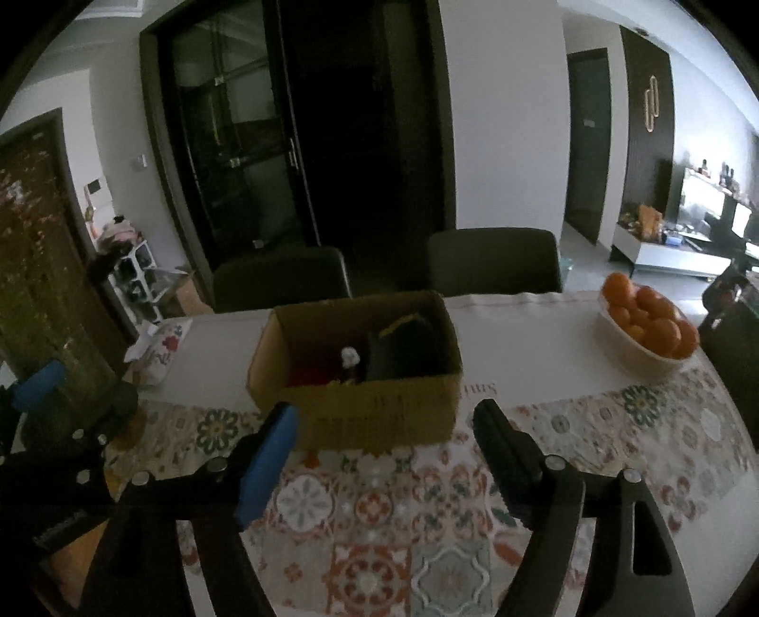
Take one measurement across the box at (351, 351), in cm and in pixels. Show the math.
True size ≈ 20.5 cm
Opposite edges: (346, 299), (362, 448)
Size in pixels = √((362 - 346)² + (448 - 299)²) = 150 px
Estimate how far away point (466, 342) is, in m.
0.52
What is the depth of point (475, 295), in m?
0.63
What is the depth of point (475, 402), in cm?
42.3
